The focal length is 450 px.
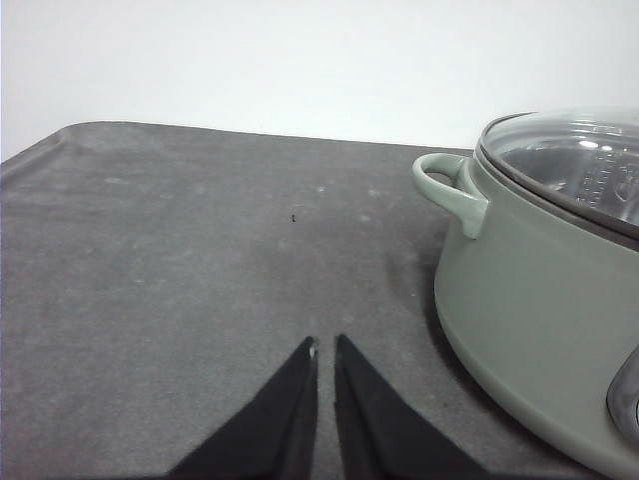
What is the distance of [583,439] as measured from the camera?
0.22 m

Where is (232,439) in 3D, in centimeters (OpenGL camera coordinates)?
(-1.8, -3.5, -8.1)

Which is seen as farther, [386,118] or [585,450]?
[386,118]

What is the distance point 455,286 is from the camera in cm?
28.4

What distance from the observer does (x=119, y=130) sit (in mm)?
689

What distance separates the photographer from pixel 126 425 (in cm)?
25.0

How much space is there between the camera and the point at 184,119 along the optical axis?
0.72 m

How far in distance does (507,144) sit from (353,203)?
9.44 inches

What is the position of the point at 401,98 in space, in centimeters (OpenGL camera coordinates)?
(10.8, 21.9, -70.7)

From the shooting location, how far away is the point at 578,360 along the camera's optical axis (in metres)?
0.21

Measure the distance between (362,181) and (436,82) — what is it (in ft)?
0.74

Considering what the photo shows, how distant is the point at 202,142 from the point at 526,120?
0.48 metres

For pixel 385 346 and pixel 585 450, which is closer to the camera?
pixel 585 450

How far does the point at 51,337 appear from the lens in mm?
302

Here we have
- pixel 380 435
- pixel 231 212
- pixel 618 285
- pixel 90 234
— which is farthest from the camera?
pixel 231 212

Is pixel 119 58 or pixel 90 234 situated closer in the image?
pixel 90 234

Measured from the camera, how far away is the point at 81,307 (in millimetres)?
329

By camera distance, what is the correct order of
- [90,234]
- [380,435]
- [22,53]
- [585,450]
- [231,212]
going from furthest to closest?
[22,53] > [231,212] > [90,234] > [585,450] > [380,435]

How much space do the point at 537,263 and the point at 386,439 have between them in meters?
0.17

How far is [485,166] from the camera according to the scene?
0.851ft

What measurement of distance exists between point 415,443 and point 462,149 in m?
0.72

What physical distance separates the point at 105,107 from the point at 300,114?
301mm

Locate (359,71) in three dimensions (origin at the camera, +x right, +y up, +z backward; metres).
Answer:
(0.041, 0.253, -0.685)
